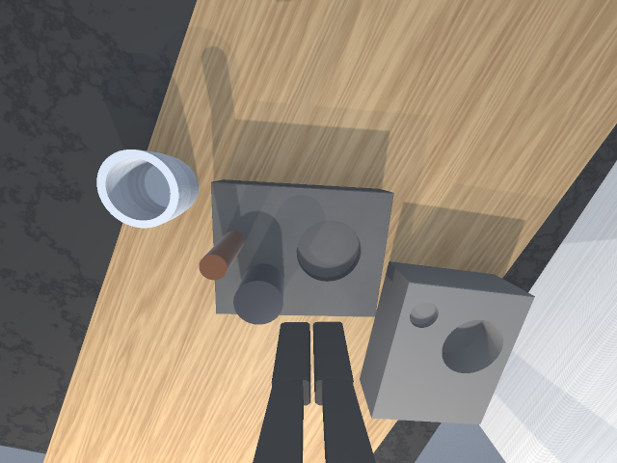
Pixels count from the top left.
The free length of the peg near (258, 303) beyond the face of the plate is 2.5 cm.
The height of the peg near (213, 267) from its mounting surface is 4.3 cm.
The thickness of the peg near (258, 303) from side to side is 2.9 cm.
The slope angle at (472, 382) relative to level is 0 degrees.
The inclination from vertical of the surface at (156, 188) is 90 degrees.
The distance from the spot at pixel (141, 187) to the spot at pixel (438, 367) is 24.6 cm.
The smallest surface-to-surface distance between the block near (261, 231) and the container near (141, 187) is 1.5 cm.
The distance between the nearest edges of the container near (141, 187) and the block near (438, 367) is 15.1 cm.
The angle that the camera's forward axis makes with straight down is 15 degrees.
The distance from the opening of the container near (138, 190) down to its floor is 3.3 cm.
